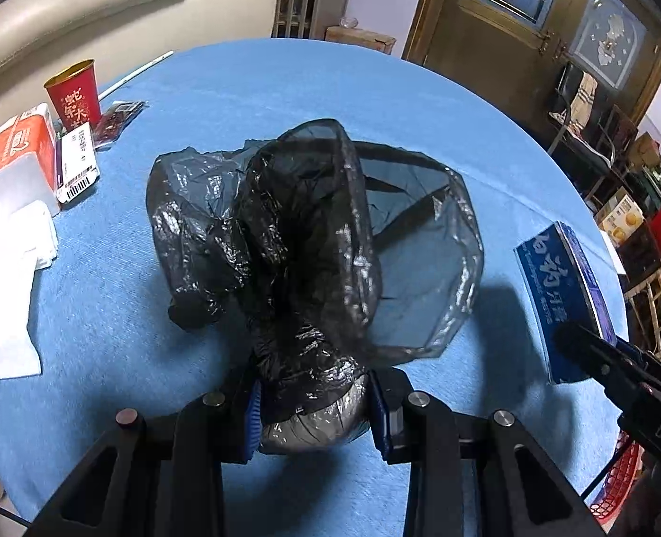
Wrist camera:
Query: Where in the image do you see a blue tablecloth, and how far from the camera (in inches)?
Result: (228, 102), 10.3 inches
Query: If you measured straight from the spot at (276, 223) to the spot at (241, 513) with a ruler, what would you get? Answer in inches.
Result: 4.9 inches
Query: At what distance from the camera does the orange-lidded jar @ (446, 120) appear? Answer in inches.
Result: orange-lidded jar not visible
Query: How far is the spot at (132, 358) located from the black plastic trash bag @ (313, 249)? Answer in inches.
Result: 4.6 inches
